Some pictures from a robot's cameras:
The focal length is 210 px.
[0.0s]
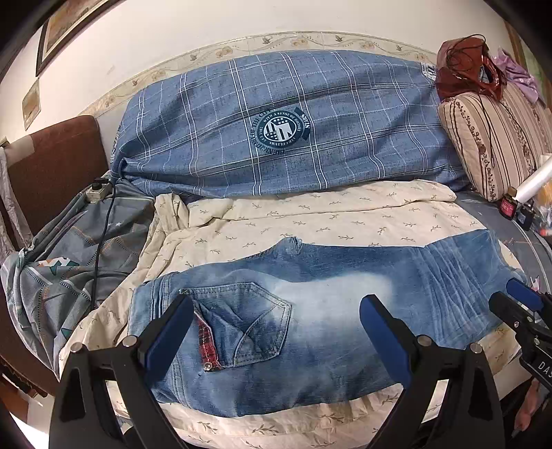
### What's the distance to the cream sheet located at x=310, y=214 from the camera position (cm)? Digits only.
44.5

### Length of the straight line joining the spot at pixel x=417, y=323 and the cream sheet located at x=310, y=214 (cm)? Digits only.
30.6

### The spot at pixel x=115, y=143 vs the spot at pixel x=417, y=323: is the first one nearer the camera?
no

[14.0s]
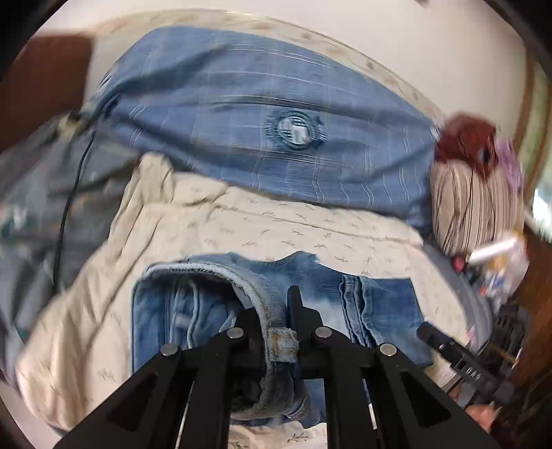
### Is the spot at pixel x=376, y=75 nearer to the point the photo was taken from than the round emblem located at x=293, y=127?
no

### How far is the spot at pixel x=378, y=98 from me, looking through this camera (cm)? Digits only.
48.9

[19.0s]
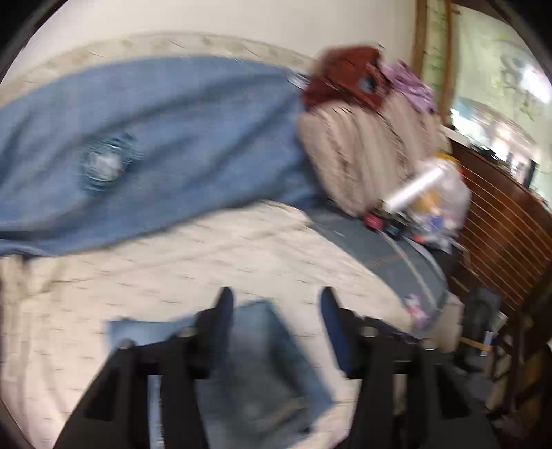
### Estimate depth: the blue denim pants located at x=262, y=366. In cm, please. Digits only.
22.2

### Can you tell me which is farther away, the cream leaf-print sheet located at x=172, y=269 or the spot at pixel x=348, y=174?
spot at pixel x=348, y=174

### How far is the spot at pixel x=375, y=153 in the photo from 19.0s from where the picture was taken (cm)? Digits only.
49.6

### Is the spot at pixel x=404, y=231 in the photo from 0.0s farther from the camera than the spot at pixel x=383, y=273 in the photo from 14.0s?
no

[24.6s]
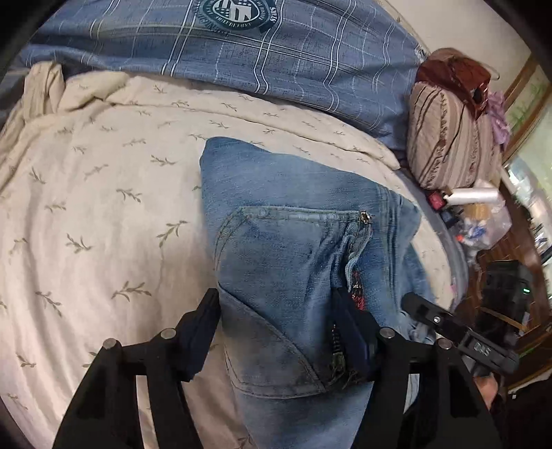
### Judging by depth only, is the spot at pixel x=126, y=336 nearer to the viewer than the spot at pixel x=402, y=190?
yes

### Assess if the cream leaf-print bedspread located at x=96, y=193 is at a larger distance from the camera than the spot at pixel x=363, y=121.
no

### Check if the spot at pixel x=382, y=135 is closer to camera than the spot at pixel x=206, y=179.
no

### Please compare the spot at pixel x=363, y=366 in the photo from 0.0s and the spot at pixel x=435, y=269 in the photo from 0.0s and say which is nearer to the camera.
spot at pixel x=363, y=366 in the photo from 0.0s

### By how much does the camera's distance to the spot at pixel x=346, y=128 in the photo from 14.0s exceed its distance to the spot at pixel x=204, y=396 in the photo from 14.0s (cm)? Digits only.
46.6

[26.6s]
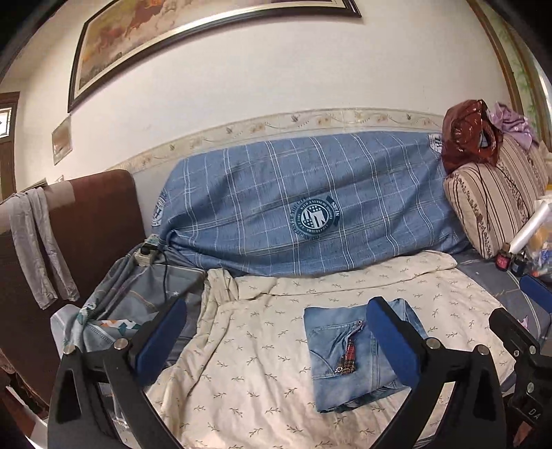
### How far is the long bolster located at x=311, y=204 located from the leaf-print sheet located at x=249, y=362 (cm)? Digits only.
48.7

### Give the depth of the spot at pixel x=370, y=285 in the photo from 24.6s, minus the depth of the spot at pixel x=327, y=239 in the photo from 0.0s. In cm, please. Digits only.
-24.2

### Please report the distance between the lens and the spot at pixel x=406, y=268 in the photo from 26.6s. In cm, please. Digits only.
52.5

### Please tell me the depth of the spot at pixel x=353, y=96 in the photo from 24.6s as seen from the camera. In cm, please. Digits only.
37.9

